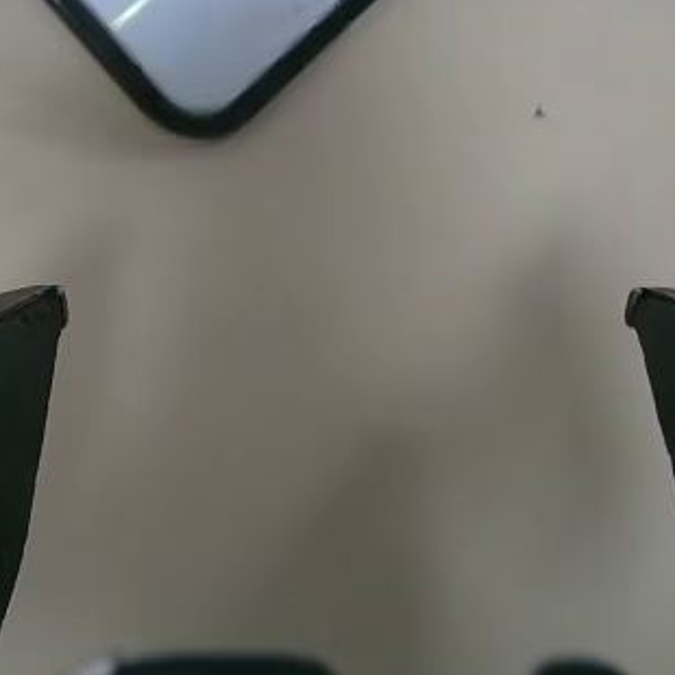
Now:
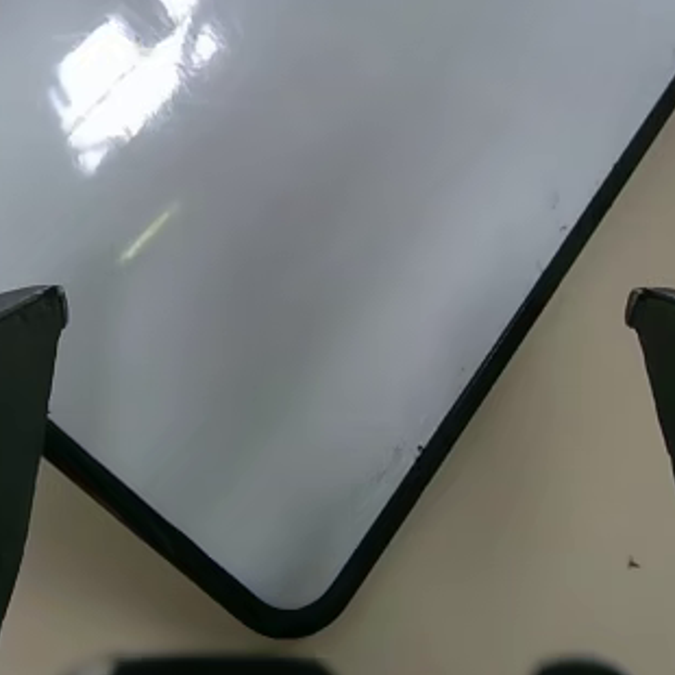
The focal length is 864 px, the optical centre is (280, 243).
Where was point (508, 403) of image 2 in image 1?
out of view
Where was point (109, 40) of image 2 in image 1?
out of view
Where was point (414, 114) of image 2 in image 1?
out of view
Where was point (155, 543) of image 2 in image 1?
[69, 31]
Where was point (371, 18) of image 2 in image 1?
out of view
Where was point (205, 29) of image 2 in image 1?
out of view
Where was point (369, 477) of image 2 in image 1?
[288, 15]
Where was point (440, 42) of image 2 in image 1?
out of view
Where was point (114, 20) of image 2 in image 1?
out of view
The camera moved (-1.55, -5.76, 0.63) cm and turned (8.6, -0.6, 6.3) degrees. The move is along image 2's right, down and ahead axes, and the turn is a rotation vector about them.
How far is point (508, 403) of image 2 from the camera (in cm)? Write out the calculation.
Match in image 1: out of view, so can't triangulate
Estimated depth ≈ 16.1 cm
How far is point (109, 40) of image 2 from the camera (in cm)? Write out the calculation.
Match in image 1: out of view, so can't triangulate
Estimated depth ≈ 15.1 cm
